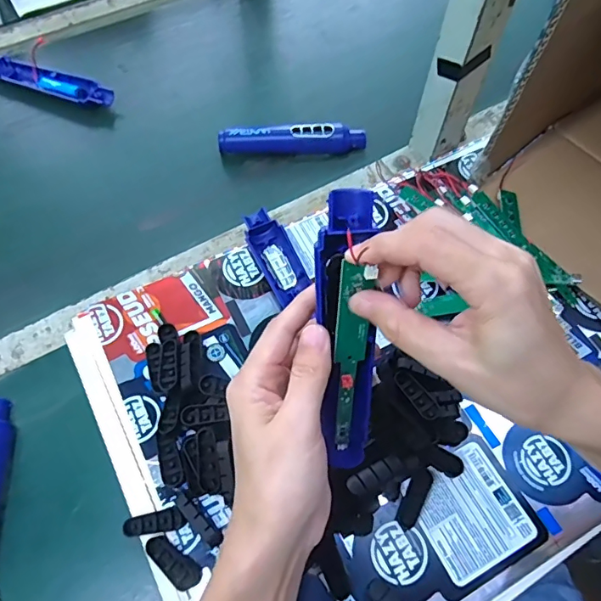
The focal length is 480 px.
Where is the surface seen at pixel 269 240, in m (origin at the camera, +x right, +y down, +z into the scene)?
(-0.031, -0.061, 0.491)

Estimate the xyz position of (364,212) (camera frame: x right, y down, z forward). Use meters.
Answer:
(0.036, -0.049, 0.269)

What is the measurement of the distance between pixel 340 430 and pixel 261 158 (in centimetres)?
37.3

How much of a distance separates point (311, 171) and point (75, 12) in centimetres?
41.8

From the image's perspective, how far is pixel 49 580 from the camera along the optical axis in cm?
37.6

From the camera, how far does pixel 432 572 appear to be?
36.4 centimetres

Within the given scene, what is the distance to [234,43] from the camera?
26.89 inches

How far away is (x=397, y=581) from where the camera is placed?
0.36m

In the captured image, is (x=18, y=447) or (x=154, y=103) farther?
(x=154, y=103)

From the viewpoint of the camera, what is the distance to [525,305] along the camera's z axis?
22.0cm

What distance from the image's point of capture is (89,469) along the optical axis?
0.41 metres

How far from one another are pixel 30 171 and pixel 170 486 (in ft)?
1.36

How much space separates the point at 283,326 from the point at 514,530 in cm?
26.0

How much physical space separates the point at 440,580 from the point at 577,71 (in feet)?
1.81

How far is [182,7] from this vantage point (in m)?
0.70

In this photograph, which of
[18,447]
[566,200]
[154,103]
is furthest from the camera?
[154,103]

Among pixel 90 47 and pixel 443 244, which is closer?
pixel 443 244

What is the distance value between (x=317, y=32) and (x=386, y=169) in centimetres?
28.0

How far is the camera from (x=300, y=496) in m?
0.25

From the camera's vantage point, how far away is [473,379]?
0.24m

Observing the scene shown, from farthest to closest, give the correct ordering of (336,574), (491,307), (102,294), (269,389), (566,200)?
(566,200), (102,294), (336,574), (269,389), (491,307)

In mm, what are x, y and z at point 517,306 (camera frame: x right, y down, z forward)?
(100, 3, 219)

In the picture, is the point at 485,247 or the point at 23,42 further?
the point at 23,42
